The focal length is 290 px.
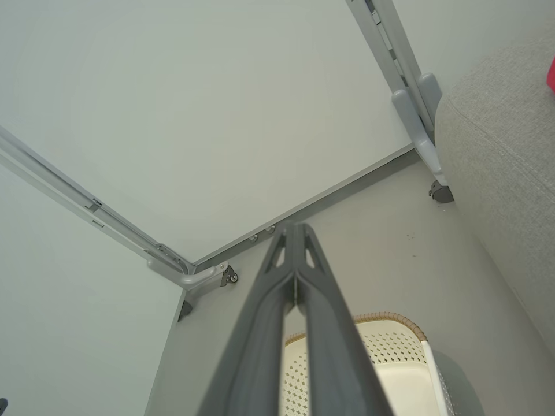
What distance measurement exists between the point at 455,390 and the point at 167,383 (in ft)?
2.775

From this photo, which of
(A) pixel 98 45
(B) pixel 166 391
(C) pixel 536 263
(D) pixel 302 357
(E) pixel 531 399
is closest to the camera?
(C) pixel 536 263

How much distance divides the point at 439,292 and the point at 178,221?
837 mm

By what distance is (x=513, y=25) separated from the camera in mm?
584

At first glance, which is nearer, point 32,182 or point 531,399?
point 531,399

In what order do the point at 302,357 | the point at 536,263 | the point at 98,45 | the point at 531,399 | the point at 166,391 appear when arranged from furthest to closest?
the point at 166,391 → the point at 98,45 → the point at 302,357 → the point at 531,399 → the point at 536,263

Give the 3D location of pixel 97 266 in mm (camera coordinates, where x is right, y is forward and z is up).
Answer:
(-530, 839, -172)

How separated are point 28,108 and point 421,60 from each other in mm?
1049

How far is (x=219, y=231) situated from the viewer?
1.046 meters

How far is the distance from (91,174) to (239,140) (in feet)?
1.669

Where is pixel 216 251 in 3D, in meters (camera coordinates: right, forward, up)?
(-0.237, 1.113, -0.171)

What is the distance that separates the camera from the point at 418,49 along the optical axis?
0.637 metres

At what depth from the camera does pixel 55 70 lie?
716 millimetres

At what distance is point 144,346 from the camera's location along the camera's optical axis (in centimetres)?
83.4

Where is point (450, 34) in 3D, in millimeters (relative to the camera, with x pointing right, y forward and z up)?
(387, 612, 389)

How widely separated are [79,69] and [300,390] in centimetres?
90.2

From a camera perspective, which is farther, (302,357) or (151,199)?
(151,199)

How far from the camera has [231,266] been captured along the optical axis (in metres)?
1.113

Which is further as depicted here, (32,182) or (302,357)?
(32,182)

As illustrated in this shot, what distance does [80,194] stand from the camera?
0.956 m

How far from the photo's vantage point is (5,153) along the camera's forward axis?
79.7 centimetres

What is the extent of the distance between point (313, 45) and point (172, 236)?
0.803m

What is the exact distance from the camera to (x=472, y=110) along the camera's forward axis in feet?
1.129
